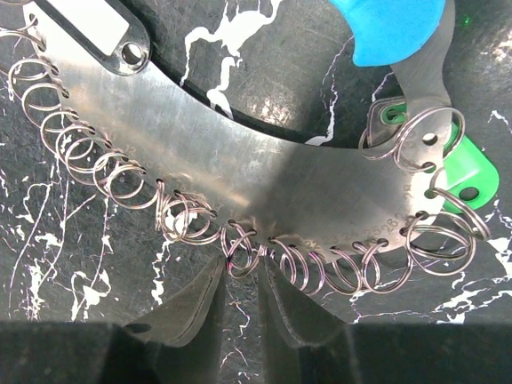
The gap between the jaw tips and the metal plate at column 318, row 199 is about 42 millimetres.
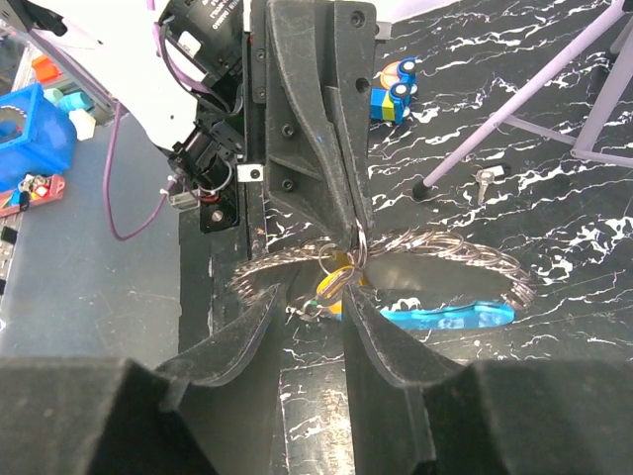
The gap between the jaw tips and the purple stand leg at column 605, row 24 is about 374 millimetres.
